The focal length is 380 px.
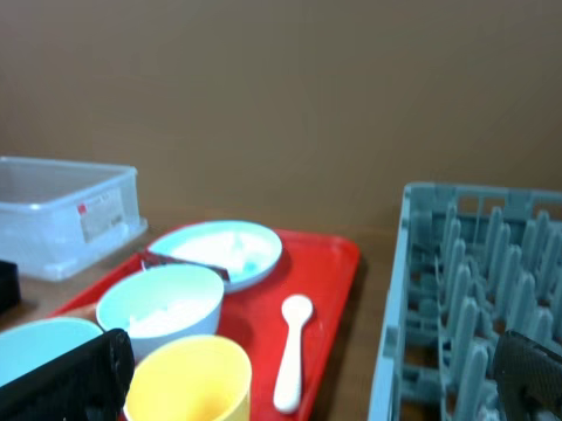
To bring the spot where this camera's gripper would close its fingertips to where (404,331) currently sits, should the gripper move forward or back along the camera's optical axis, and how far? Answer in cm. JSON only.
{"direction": "forward", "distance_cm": 26.1}

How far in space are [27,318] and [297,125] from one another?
0.442 metres

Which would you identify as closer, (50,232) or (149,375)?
(149,375)

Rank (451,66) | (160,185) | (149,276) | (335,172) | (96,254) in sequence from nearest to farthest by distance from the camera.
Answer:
1. (149,276)
2. (451,66)
3. (96,254)
4. (335,172)
5. (160,185)

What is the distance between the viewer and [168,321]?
0.420 meters

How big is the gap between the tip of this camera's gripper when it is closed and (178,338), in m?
0.280

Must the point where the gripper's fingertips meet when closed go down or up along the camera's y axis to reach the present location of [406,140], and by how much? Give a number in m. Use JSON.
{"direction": "up", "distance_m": 0.141}

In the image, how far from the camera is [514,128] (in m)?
0.508

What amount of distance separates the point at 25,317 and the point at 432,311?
452mm

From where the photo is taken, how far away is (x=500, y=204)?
499mm

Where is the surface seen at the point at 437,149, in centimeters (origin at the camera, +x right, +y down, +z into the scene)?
(23.7, -9.3, 55.5)

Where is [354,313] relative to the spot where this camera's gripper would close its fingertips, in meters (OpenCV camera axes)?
(0.075, 0.082, 0.326)

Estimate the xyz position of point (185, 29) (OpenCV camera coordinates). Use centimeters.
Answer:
(-15.3, -29.4, 62.9)

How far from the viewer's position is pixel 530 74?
0.478 metres

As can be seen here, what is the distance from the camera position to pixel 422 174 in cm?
57.7

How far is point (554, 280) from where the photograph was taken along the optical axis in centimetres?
40.2

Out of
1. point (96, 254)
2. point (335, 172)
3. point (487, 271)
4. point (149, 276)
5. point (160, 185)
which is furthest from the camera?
point (160, 185)

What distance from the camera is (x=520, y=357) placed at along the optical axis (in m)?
0.080

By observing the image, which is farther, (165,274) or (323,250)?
(323,250)

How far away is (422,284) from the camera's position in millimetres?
432

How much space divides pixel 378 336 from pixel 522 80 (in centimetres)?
39.4

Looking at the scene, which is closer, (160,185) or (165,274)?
(165,274)

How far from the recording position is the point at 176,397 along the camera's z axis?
0.273 meters

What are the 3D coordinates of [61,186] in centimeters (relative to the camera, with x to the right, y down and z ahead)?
(-38.7, -4.3, 70.6)

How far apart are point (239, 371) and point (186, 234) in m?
0.366

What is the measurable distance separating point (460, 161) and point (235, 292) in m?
0.377

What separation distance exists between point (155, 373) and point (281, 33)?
0.502 m
